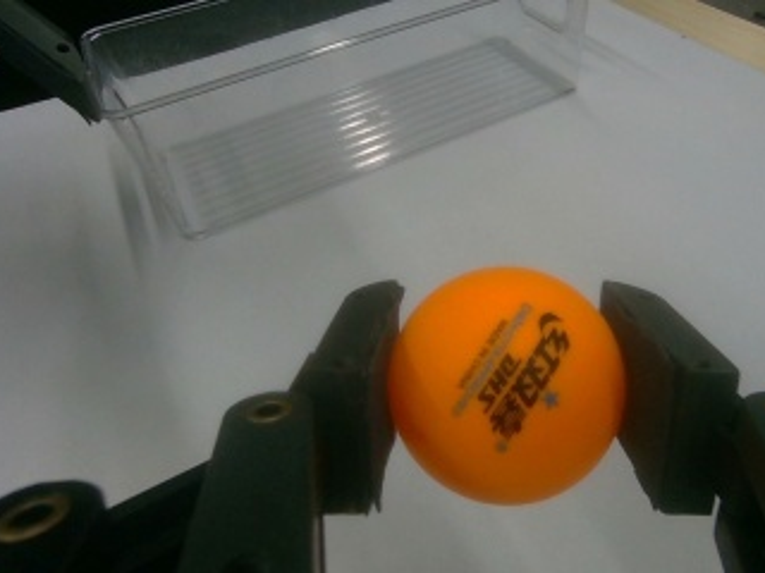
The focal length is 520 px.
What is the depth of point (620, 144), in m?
0.30
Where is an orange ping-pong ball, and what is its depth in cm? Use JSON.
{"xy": [505, 376], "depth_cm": 7.5}
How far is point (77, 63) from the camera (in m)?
0.15
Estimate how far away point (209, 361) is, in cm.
21.8
